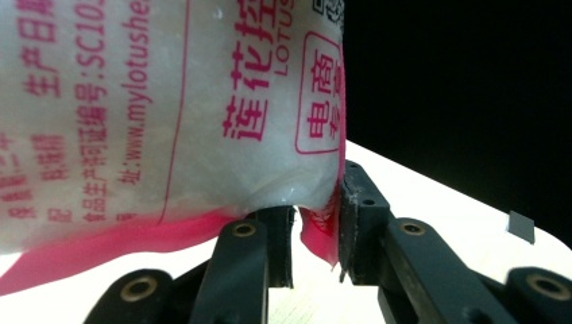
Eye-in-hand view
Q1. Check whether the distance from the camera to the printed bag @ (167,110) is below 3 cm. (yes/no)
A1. no

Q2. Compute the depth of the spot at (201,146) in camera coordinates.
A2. I'd estimate 7.0 cm.

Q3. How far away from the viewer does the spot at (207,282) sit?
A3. Roughly 5.5 cm.

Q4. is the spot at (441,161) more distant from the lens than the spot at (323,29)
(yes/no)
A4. yes

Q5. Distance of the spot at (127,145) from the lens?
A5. About 6.3 cm from the camera.

